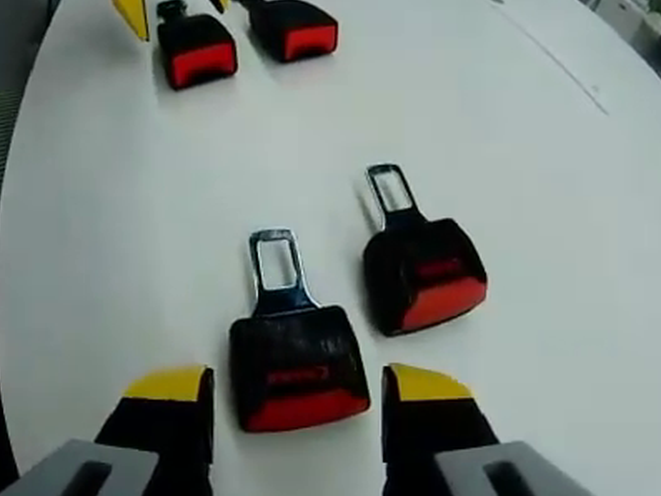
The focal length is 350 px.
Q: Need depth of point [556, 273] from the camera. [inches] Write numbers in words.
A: eight inches
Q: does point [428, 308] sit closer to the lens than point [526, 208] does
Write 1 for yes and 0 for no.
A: 1
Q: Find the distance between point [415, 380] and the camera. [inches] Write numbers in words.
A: four inches
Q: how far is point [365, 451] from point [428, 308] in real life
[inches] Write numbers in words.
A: three inches
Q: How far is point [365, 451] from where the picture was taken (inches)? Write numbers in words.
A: five inches
